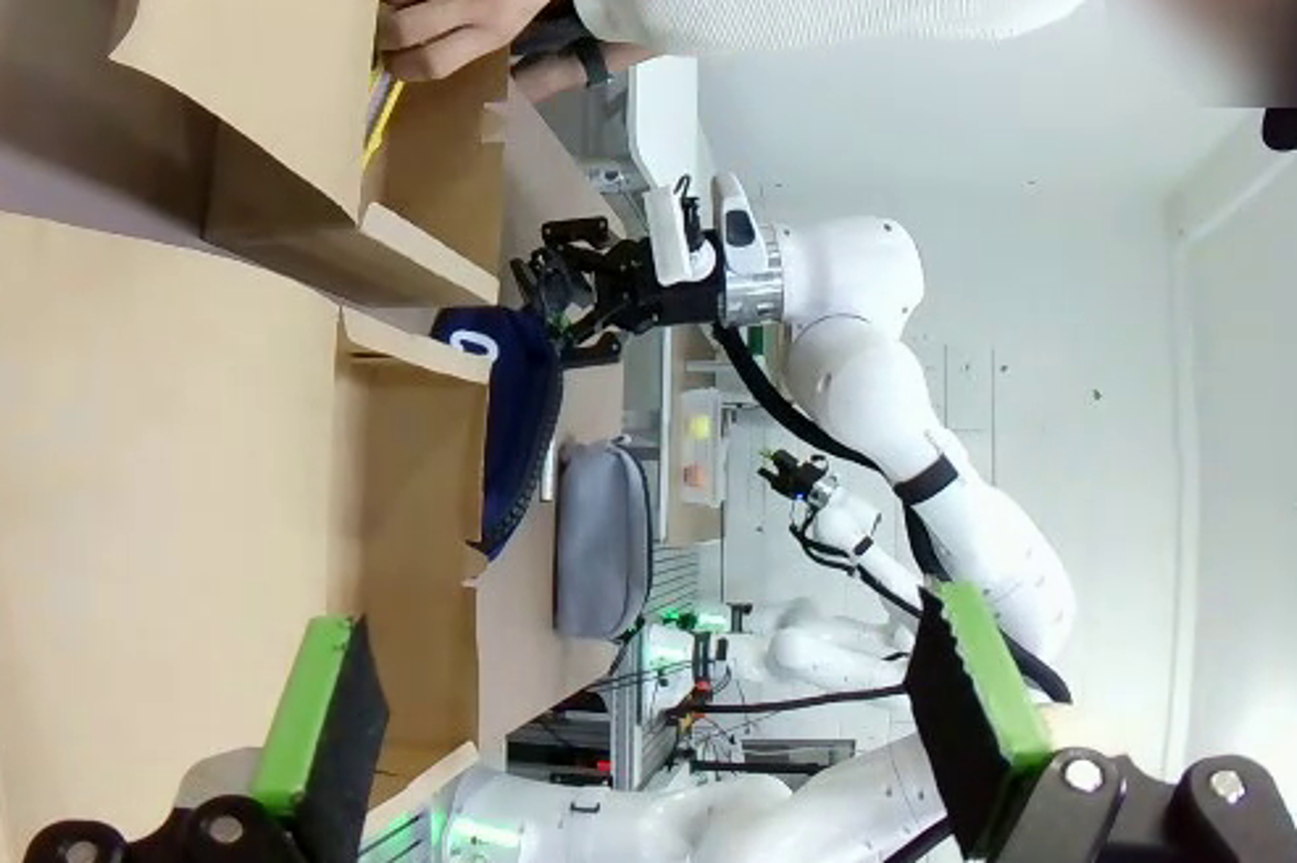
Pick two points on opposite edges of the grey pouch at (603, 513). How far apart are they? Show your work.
True span ≈ 20.9 cm
Edge pixels: (603, 443), (603, 638)
Apparent span = 638 - 443 = 195 px
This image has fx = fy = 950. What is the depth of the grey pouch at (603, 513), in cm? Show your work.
Distance = focal length * true span / apparent span = 950 * 20.9 / 195 = 101.8 cm
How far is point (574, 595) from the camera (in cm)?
98.1
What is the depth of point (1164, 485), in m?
3.154
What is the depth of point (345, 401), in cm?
56.9
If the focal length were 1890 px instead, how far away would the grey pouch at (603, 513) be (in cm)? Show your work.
Distance = focal length * true span / apparent span = 1890 * 20.9 / 195 = 202.6 cm
